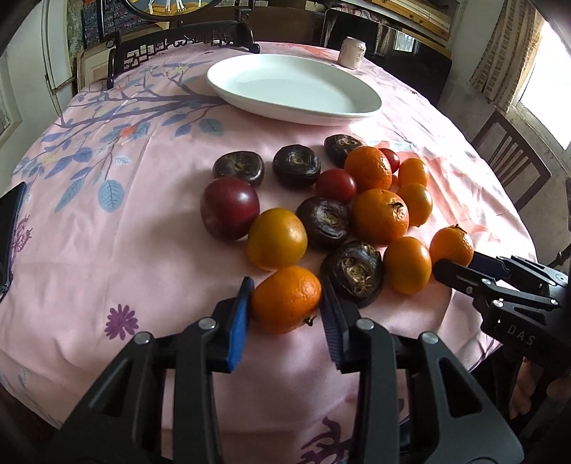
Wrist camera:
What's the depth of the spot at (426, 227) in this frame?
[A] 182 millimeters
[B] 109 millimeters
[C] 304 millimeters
A

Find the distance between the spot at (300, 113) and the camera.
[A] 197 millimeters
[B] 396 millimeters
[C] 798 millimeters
A

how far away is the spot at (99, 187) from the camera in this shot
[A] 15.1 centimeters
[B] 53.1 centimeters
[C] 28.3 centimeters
A

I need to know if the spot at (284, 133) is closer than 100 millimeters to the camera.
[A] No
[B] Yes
A

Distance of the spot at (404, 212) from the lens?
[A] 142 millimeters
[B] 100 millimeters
A

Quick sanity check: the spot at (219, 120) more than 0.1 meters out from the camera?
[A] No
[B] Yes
B

